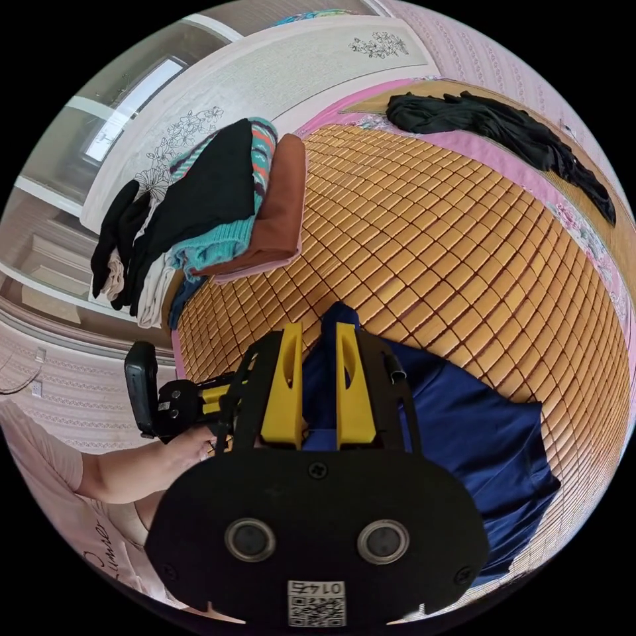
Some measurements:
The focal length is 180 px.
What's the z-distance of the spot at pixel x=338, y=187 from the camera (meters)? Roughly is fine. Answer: 0.30 meters
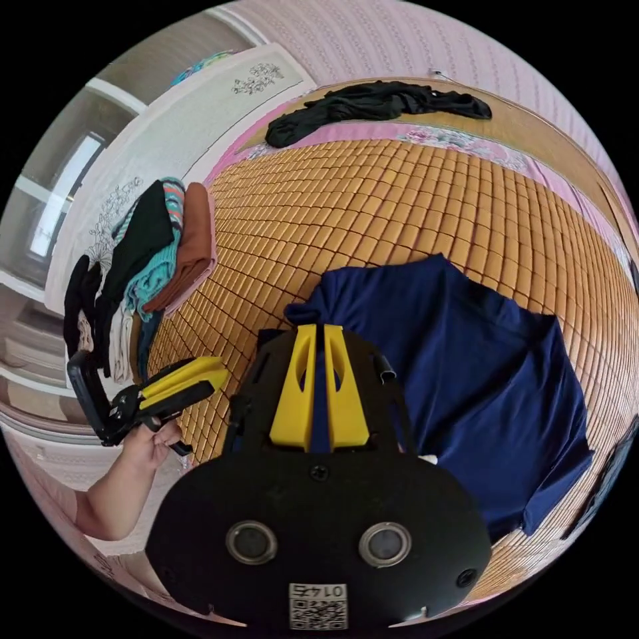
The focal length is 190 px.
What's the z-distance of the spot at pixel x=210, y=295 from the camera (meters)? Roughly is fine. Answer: 0.34 meters
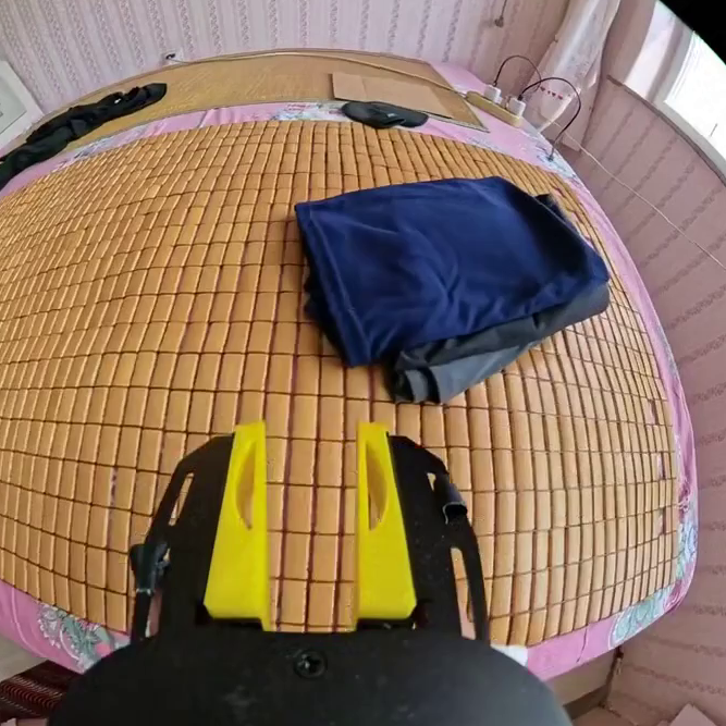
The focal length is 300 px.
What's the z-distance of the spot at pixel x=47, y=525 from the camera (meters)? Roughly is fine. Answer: 0.16 meters
